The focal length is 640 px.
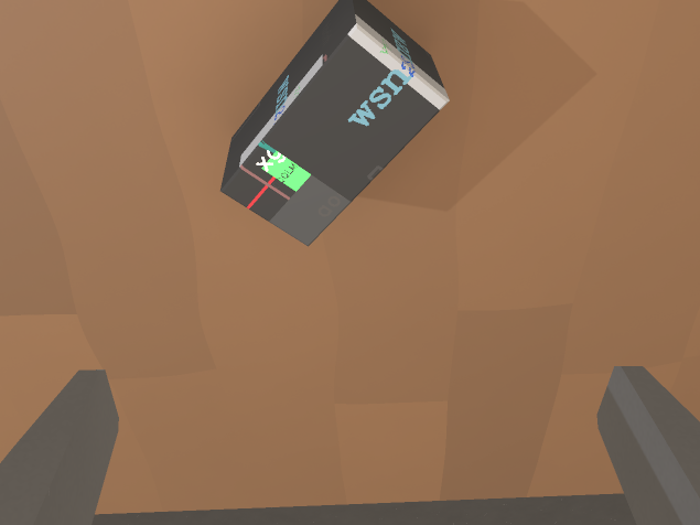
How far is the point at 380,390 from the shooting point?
1.090ft

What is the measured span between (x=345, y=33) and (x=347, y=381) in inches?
7.52

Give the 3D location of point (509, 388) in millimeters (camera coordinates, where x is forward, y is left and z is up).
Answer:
(335, -82, -65)

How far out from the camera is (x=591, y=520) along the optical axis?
1.843m

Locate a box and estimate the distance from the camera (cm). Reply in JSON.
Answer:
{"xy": [332, 120], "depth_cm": 19.5}

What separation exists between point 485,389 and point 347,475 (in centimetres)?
10.2

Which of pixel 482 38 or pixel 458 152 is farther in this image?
pixel 458 152

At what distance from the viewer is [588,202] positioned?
0.267 metres

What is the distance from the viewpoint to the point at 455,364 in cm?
32.2

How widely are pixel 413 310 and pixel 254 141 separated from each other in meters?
0.127

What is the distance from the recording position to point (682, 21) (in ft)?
0.732

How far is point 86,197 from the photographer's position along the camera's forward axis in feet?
0.831

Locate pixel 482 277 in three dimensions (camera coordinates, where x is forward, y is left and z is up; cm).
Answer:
(28.8, -5.9, -0.7)

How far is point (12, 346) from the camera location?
30.2 cm

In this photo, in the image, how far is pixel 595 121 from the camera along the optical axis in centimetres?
24.4

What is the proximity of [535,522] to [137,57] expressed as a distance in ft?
6.247

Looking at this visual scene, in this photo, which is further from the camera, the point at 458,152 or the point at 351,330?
the point at 351,330
